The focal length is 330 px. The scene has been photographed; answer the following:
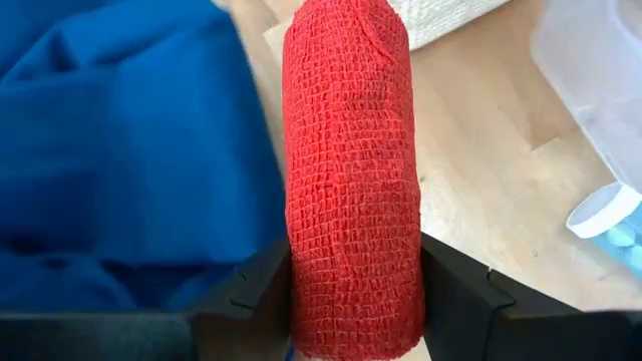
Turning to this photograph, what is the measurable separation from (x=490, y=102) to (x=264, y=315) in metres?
0.157

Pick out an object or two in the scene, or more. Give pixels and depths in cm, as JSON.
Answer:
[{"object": "red bandage roll", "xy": [351, 170], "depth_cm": 8.0}, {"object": "small white-capped bottle", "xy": [602, 213], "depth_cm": 12.4}]

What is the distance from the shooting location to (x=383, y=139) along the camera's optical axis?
3.25 inches

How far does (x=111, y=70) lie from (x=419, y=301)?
0.174m

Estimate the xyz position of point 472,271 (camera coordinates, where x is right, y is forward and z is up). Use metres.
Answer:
(0.034, 0.073, -0.020)

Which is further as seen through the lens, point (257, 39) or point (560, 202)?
point (257, 39)

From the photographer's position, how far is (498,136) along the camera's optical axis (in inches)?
6.34

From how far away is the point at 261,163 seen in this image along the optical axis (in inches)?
5.52

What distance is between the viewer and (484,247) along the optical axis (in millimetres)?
149

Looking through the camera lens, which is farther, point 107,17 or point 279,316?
point 107,17

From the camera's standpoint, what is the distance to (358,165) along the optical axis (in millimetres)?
80

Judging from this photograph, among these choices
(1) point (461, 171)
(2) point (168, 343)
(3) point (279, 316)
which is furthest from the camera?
(1) point (461, 171)

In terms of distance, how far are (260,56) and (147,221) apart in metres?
0.115

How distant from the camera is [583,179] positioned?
0.150 metres

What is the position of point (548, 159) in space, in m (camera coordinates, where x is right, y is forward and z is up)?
(0.108, 0.155, 0.011)

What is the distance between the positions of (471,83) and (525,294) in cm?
13.7

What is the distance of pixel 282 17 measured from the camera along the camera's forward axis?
202mm

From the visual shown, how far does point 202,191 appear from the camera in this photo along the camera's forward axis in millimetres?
138
